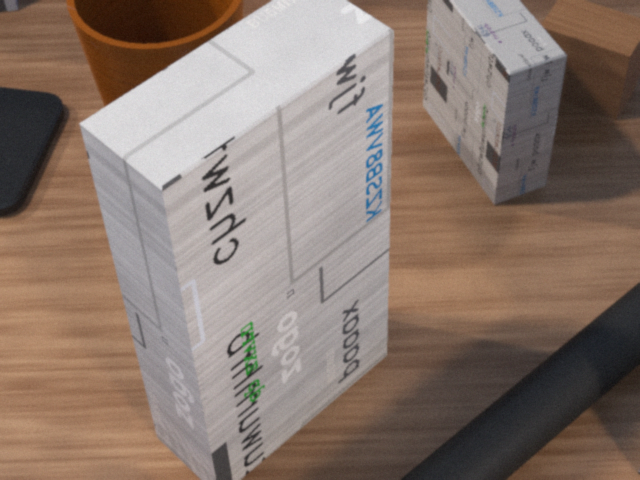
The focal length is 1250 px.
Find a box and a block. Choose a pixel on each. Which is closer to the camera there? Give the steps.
Box: pixel (253, 226), depth: about 38.6 cm
Block: pixel (596, 55), depth: about 57.7 cm
Compare the depths: 38.6 < 57.7
Closer to the camera: box
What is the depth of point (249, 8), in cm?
66.0
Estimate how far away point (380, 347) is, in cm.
50.6
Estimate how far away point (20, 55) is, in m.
0.641
